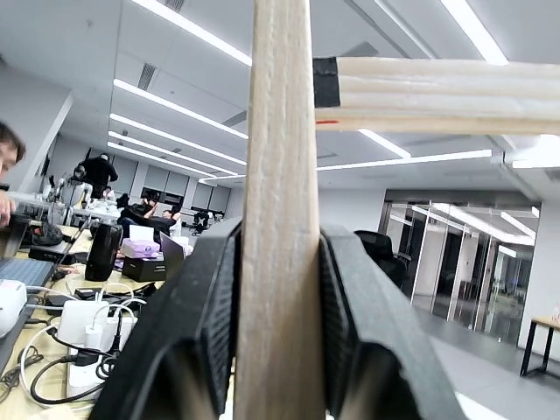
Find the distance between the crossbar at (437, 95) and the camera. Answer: 0.130 m
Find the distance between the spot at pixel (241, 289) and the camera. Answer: 0.074 m
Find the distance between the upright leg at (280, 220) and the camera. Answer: 0.080 m
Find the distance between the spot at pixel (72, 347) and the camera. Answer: 0.477 m
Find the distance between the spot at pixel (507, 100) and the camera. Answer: 0.131 m
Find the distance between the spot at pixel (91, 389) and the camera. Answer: 0.426 m
